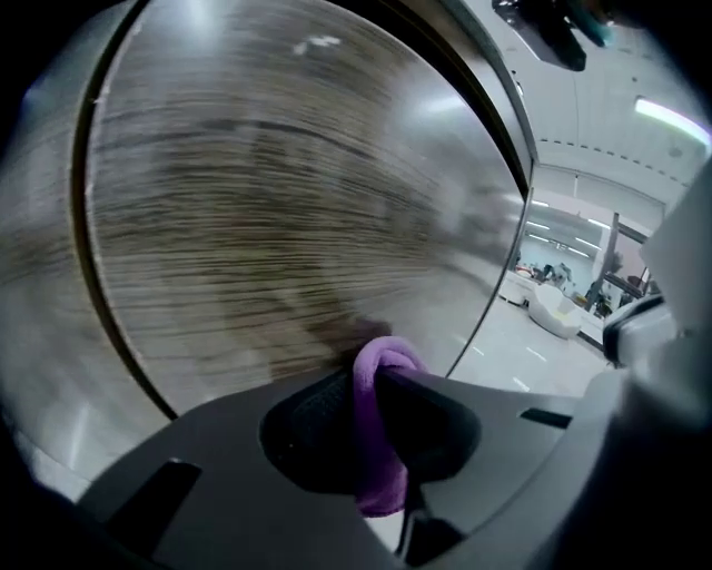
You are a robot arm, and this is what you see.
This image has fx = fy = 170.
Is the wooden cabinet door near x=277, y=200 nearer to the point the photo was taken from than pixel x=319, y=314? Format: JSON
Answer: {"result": true}
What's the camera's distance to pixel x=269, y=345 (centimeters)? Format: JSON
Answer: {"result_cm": 6.6}
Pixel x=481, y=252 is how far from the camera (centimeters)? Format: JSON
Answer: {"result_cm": 14.0}
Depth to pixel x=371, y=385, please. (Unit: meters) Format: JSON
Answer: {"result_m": 0.089}
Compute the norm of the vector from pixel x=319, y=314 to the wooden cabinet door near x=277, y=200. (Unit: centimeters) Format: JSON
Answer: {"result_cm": 4.9}
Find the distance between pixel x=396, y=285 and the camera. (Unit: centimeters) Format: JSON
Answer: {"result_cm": 9.2}
